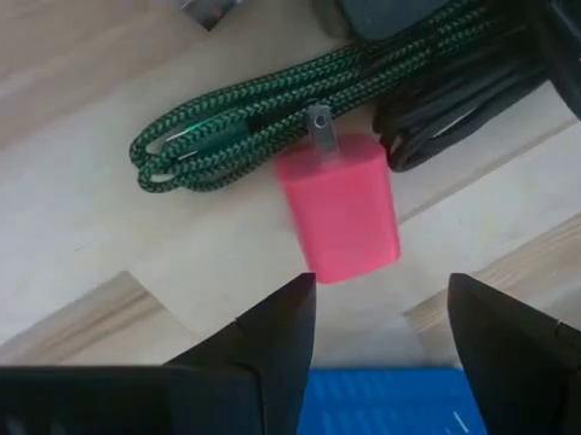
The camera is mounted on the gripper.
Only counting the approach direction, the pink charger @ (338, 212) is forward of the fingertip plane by 1.6 centimetres.
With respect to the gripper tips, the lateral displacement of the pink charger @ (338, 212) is 1.3 centimetres left.
